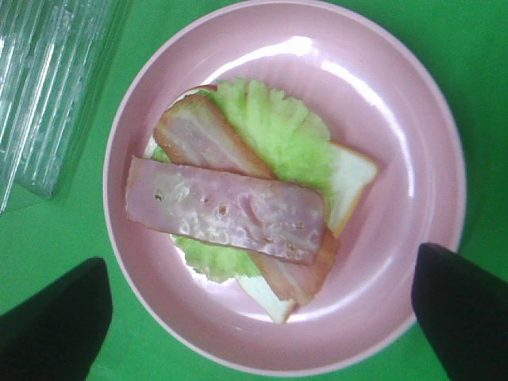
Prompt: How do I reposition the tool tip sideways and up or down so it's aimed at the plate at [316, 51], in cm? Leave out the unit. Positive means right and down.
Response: [3.9, -5.8]

